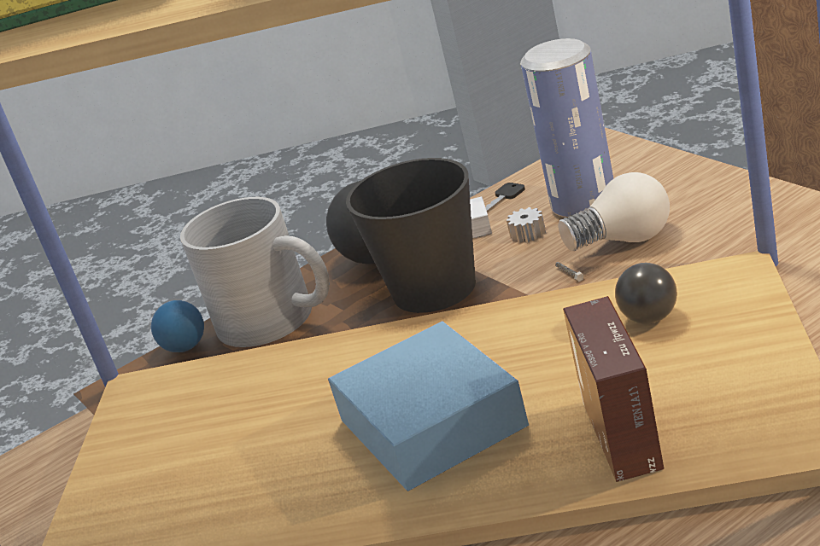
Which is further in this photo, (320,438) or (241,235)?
(241,235)

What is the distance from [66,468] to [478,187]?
7.605 ft

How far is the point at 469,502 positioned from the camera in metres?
0.699

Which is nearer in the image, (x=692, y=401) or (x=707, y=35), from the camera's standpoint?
(x=692, y=401)

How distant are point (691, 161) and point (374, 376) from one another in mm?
385

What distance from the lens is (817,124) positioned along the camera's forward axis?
116.5 cm

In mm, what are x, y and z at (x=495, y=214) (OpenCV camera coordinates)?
(70, -48, 1017)

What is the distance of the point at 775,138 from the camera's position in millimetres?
1221

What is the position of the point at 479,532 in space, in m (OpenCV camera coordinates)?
(0.038, 0.143, 0.683)

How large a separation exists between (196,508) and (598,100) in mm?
429

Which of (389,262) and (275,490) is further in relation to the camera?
(389,262)

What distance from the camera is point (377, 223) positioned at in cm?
86.3

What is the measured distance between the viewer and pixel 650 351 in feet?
2.563

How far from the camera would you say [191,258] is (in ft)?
2.970

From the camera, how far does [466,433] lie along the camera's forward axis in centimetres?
72.5

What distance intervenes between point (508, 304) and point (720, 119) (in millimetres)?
2379

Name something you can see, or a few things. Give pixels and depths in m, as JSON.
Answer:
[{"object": "mug", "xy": [251, 271], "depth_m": 0.897}, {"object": "bulb", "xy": [619, 213], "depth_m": 0.895}]

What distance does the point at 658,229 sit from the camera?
90.7cm
